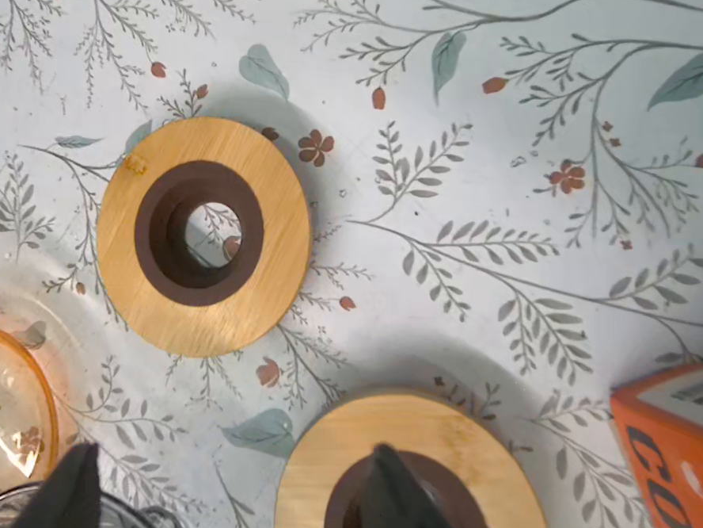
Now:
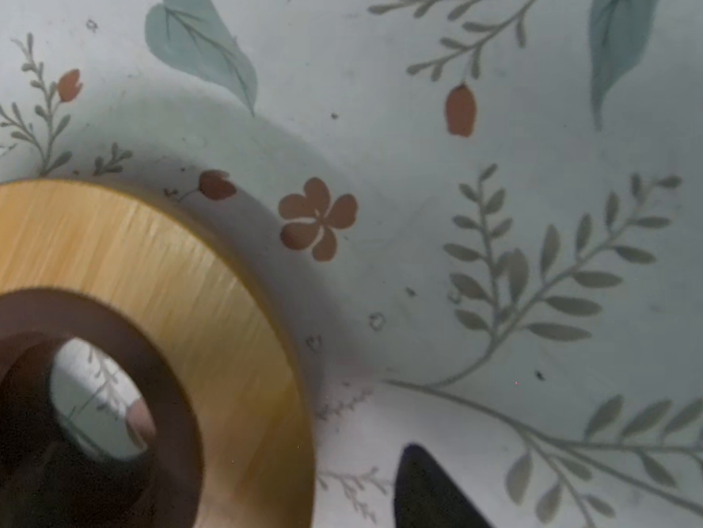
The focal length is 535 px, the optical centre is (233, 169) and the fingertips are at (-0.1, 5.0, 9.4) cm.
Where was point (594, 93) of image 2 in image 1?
[434, 90]
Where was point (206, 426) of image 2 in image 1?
[265, 211]
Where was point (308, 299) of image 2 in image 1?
[311, 183]
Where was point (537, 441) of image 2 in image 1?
[416, 244]
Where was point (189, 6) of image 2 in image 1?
[259, 56]
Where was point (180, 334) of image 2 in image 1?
[256, 176]
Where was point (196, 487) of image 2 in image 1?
[260, 240]
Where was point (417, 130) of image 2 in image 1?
[360, 107]
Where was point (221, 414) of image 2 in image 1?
[271, 205]
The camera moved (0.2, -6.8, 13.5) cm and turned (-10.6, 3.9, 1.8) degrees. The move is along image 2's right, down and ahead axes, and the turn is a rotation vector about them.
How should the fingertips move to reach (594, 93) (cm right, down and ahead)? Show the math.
Match in image 1: (434, 90)
Lens distortion: small
Corrected for the turn = (434, 90) rotated by (10.6, -3.9, -1.8) degrees = (397, -18)
Disparity in x = 397 − 594 = -197 px
Pixels from centre = 397 − 233 = 164 px
Depth = (focal length × move right − pixels from centre × move ahead) / disparity = (535 × 0.2 − 164 × 13.5) / (-197) = (107 − 2214) / (-197) = -2107 / (-197) = 10.7 cm
Right of the camera = (x − centre x) × depth / focal length = (594 − 233) × 10.7 / 535 = 7.2 cm
Down from the camera = (y − centre y) × depth / focal length = (93 − 169) × 10.7 / 535 = -1.5 cm
Offset = (right, down, depth) − fingertips = (7.2, -1.5, 10.7) − (-0.1, 5.0, 9.4) = (7.3, -6.5, 1.3) cm
Between the fingers? no
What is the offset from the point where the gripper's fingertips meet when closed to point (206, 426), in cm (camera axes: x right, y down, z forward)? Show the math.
Match in image 1: (265, 211)
Lens distortion: small
Corrected for the turn = (265, 211) rotated by (10.6, -3.9, -1.8) degrees = (228, 111)
Disparity in y = 111 − 426 = -315 px
Pixels from centre = 111 − 169 = -58 px
Depth = (focal length × move down − pixels from centre × move ahead) / disparity = (535 × (-6.8) − (-58) × 13.5) / (-315) = (-3638 − (-783)) / (-315) = -2855 / (-315) = 9.1 cm
Right of the camera ≈ -0.5 cm
Down from the camera ≈ 4.1 cm
Offset = (right, down, depth) − fingertips = (-0.5, 4.1, 9.1) − (-0.1, 5.0, 9.4) = (-0.4, -0.9, -0.3) cm
Between the fingers? maybe
